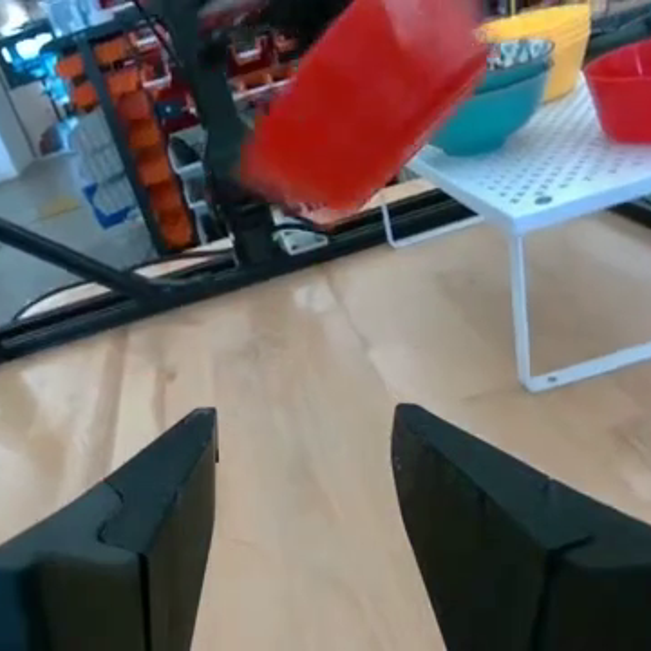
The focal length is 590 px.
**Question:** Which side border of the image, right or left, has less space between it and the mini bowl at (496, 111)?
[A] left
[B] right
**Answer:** [B]

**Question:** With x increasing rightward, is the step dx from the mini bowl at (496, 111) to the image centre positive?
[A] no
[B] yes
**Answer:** [A]

